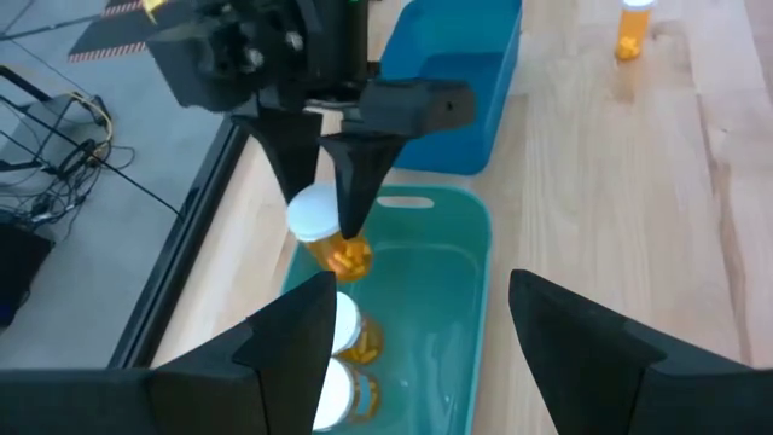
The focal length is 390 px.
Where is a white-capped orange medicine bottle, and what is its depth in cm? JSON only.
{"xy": [342, 254], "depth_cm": 25.4}
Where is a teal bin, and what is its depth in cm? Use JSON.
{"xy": [423, 290], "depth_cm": 33.5}
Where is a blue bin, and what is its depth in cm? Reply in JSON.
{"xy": [454, 36], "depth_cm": 44.1}
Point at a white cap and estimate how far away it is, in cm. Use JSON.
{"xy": [312, 209], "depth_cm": 25.2}
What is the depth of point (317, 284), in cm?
9.5
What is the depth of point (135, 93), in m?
2.452
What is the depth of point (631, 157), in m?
0.331
